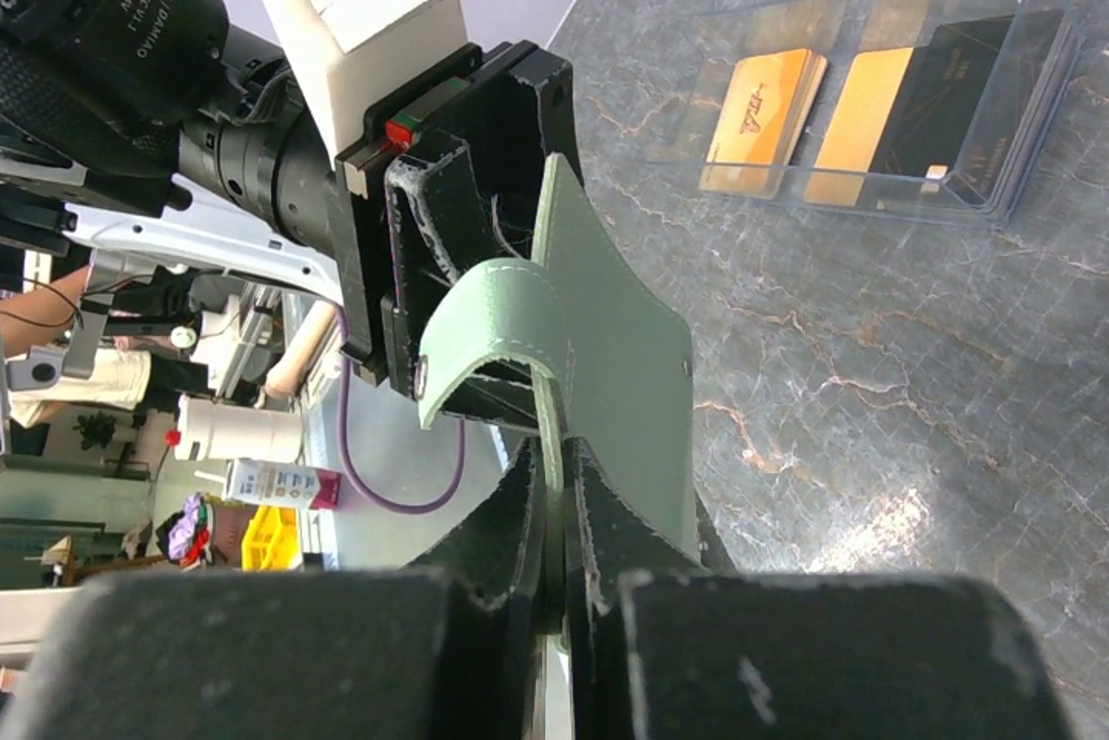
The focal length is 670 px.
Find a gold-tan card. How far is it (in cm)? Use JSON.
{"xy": [777, 77], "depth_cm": 40.3}
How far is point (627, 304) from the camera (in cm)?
17.5
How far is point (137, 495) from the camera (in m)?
5.084
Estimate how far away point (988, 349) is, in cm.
29.6
